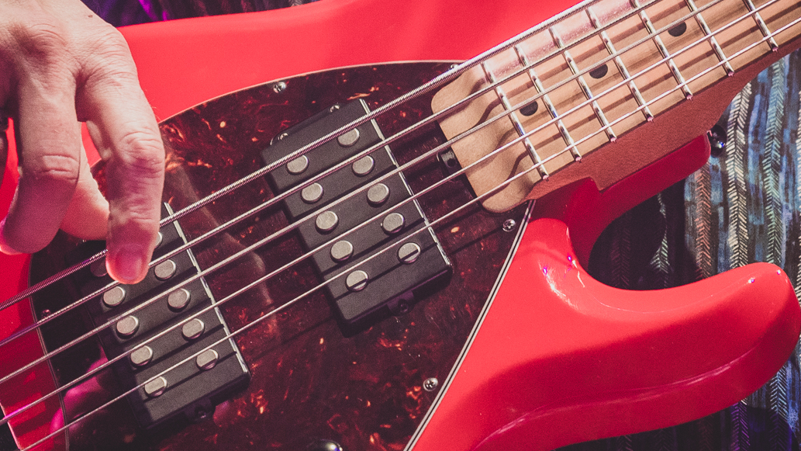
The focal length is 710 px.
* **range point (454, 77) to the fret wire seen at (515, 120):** 1.5 inches.
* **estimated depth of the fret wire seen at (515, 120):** 13.8 inches.
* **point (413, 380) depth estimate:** 13.3 inches.
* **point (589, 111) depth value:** 13.7 inches.
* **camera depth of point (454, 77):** 14.2 inches.
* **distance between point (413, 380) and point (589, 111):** 6.2 inches.
